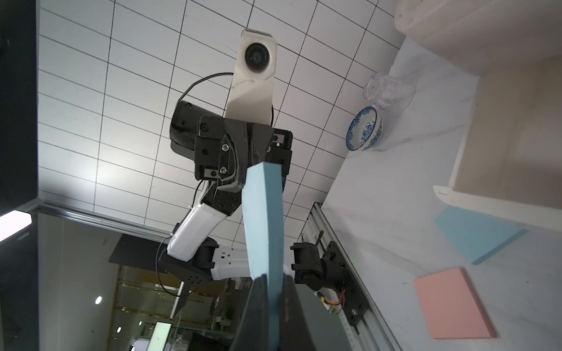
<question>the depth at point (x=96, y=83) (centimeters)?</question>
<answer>About 54.2 cm from the camera.</answer>
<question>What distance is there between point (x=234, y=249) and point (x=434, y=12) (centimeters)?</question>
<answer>The distance is about 46.6 cm.</answer>
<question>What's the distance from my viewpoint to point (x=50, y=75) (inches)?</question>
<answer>20.5 in, roughly.</answer>
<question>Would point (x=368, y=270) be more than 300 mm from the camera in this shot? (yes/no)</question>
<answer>Yes</answer>
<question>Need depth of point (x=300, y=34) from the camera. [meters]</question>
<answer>Somewhere near 0.584 m.</answer>
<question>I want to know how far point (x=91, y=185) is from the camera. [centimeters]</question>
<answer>The camera is 63.4 cm from point (x=91, y=185).</answer>
